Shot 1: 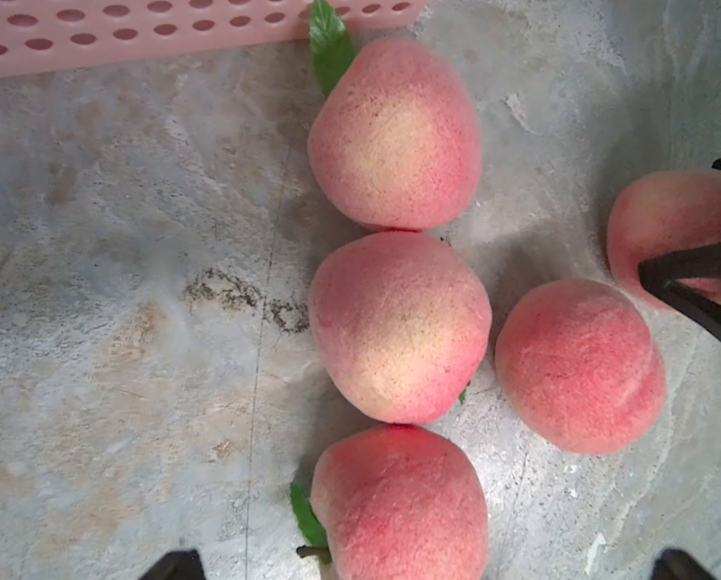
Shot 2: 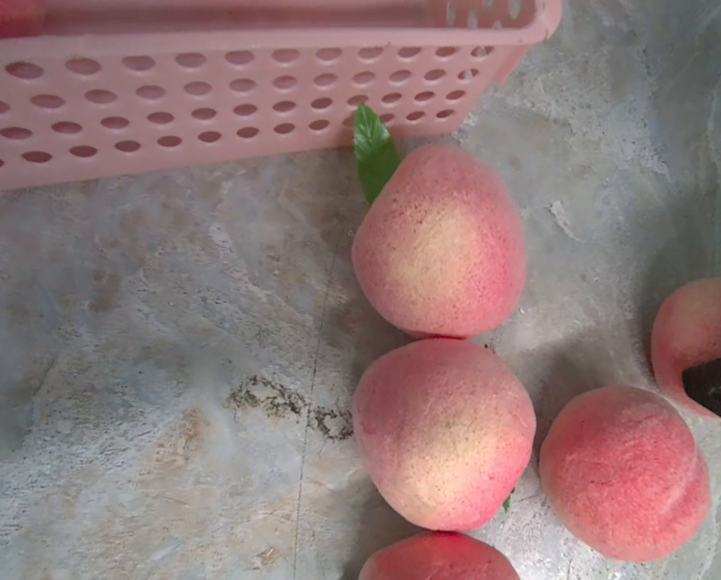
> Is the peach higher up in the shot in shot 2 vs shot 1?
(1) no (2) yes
1
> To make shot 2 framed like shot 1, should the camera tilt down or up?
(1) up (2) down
2
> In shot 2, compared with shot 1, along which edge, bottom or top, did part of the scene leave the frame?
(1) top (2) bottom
2
